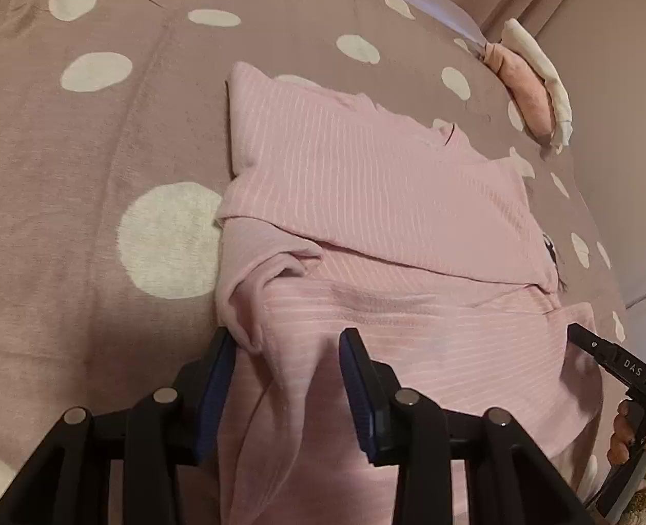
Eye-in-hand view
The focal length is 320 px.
what is distance of the spot at (x=153, y=112) to the camera
Answer in a sentence. Answer: The spot at (x=153, y=112) sits about 18.2 centimeters away.
Work out which of the spot at (x=456, y=171) and the spot at (x=297, y=349) is closer to the camera. Answer in a sentence. Answer: I'd say the spot at (x=297, y=349).
Distance, the spot at (x=59, y=97) to the spot at (x=153, y=112)? Tell me briefly. Answer: Around 8.9 centimeters.
Where along the depth axis is the spot at (x=425, y=336), counting from the camera? Tell me briefly. Answer: Depth: 17.2 centimeters.
What depth does the camera see the spot at (x=55, y=275) at? Answer in a sentence. Answer: It's about 11.1 centimeters away.
Report the depth value at the spot at (x=180, y=339). Tell me briefly. Answer: 12.8 centimeters or so.
Could you estimate how far the spot at (x=59, y=97) is from the camera? Answer in a sentence. Answer: It's about 15.3 centimeters away.
Could you tell me how far apart the spot at (x=425, y=336) and the spot at (x=55, y=275) really are? Tell me briefly. Answer: Approximately 20.0 centimeters.
